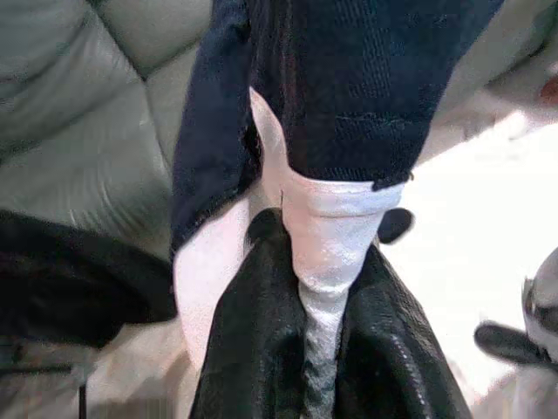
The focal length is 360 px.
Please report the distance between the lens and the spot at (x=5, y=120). 95.4 cm
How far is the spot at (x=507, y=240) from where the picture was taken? 82.1 cm
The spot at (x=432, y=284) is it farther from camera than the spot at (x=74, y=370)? no
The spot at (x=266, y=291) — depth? 6.1 cm
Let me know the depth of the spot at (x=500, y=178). 90.1 cm
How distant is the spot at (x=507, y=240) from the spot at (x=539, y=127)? 35.7 cm
